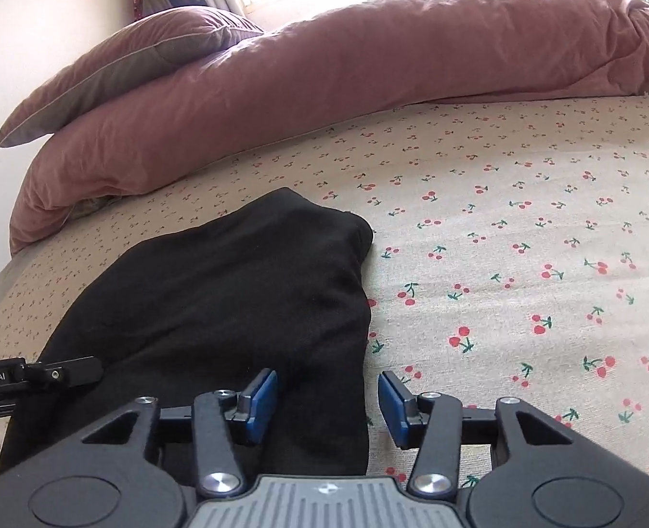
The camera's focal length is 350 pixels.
- How far apart, point to point, are point (608, 363) and the pants at (242, 294)?
A) 203 millimeters
B) 339 millimeters
- A)
- Could you tell me how far apart point (468, 43) and the pink pillow at (136, 63) really are?
A) 259 millimeters
B) 791 millimeters
C) 375 millimeters
D) 545 millimeters
- D)
- How far into the scene is point (372, 187), counting from the camera?
A) 577 millimeters
B) 187 millimeters
C) 328 millimeters
D) 106 millimeters
- C)
- what is distance between point (68, 522) and point (506, 34)
A) 1095 millimeters
B) 2039 millimeters
C) 588 millimeters
D) 3796 millimeters
- C)
